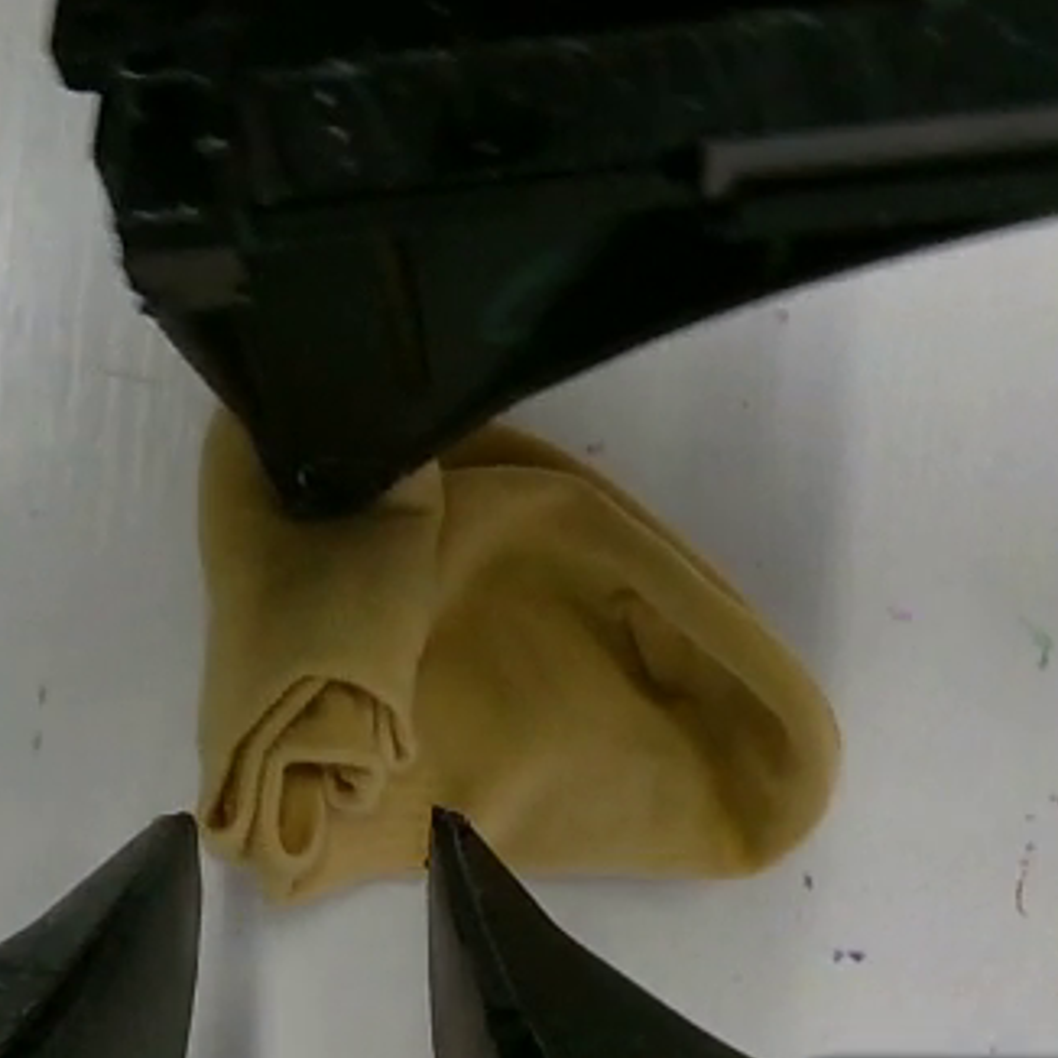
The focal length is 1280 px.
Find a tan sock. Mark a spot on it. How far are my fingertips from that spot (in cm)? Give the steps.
Where the fingertips would meet: pixel (308, 849), depth ≈ 14.9 cm
Tan sock: pixel (498, 647), depth ≈ 20.7 cm
Forward = object depth − fingertip depth = 20.7 − 14.9 = 5.8 cm
Right of the fingertips ≈ 2.9 cm
Down from the fingertips ≈ -2.6 cm
Straight-line distance = √(forward² + right² + down²) = √(5.8² + 2.9² + (-2.6)²) = 7.0 cm
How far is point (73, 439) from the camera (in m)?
0.207
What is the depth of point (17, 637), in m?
0.206
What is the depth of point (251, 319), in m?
0.141
